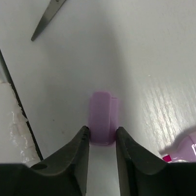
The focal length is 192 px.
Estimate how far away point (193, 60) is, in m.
0.146
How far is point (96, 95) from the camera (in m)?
0.147
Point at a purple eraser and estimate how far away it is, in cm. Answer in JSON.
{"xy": [104, 124], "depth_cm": 14.2}
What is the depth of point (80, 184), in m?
0.090
